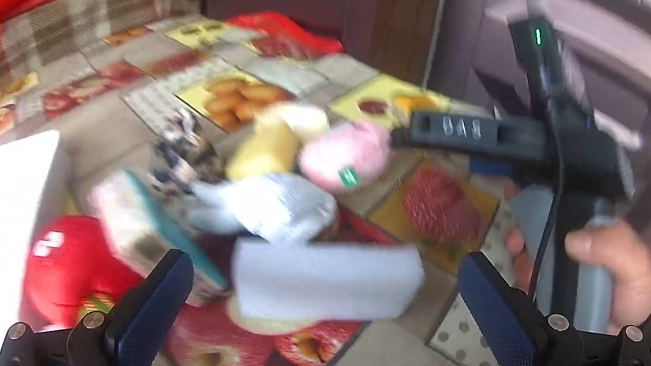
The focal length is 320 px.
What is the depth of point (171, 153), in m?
0.198
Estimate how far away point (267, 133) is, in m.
0.239
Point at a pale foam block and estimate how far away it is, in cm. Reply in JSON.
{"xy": [319, 281], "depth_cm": 14.6}
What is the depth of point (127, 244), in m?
0.111
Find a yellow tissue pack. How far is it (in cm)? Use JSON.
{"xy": [270, 150], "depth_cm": 20.4}
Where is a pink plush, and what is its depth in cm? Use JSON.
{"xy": [348, 157], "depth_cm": 21.0}
